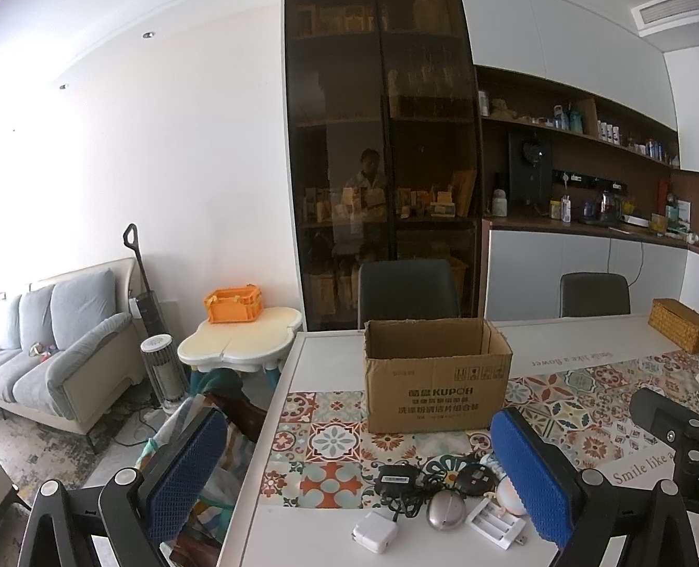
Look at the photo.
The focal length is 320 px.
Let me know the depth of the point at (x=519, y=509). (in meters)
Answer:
0.294m
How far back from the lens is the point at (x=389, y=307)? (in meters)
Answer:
1.187m
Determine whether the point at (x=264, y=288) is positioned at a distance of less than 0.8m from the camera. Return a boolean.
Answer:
false
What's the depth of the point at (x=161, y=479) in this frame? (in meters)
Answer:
0.064m
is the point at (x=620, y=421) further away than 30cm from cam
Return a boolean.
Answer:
true
